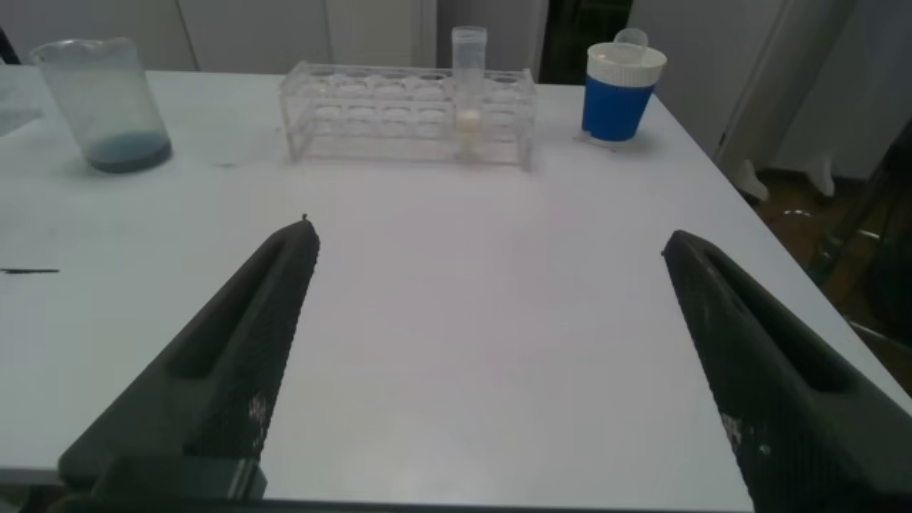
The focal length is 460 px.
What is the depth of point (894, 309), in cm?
121.8
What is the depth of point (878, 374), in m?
0.28
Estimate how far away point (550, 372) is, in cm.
27.4
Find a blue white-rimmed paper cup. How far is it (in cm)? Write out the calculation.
Location: (619, 80)
Edges: (586, 90), (650, 95)
Size in pixels = √((650 − 586)² + (95 − 90)²) = 64 px
True size ≈ 6.4 cm
Distance = focal length × true size / size in pixels = 460 × 6.4 / 64 = 46.0 cm
